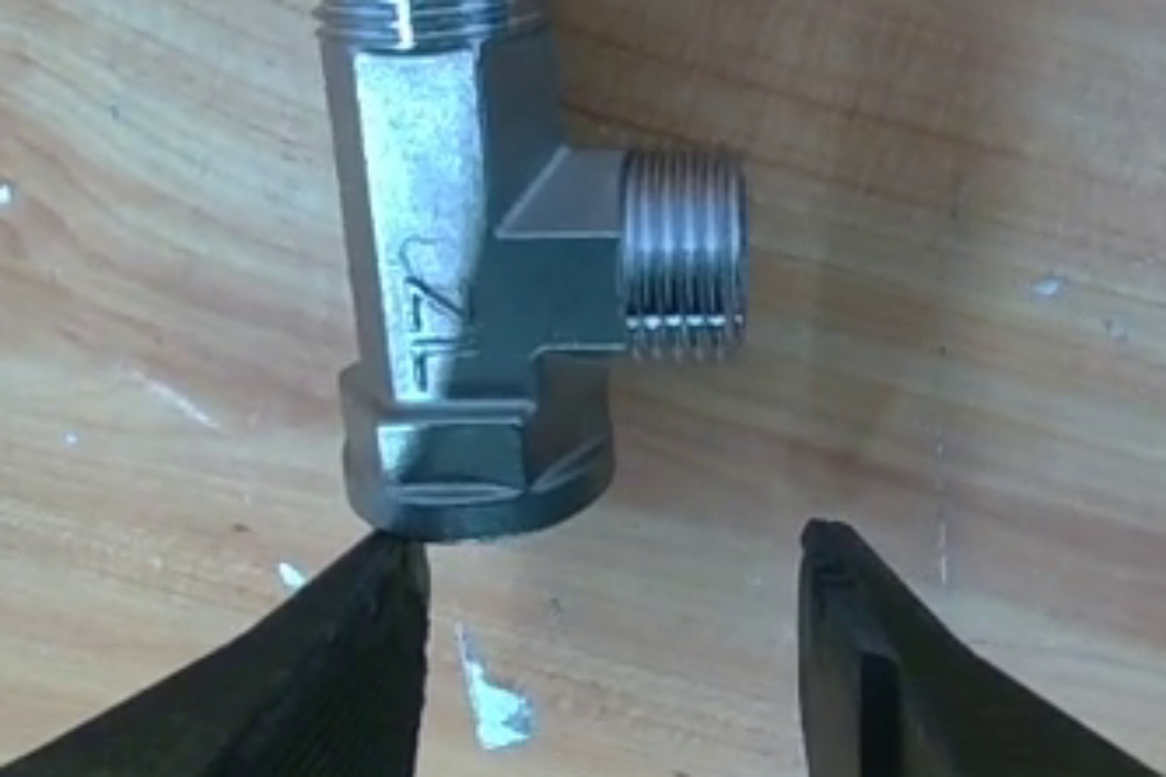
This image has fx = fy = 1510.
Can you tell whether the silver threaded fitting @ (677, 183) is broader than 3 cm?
No
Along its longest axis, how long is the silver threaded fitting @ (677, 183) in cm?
1.8
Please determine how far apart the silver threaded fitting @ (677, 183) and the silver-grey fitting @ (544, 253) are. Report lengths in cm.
1.3
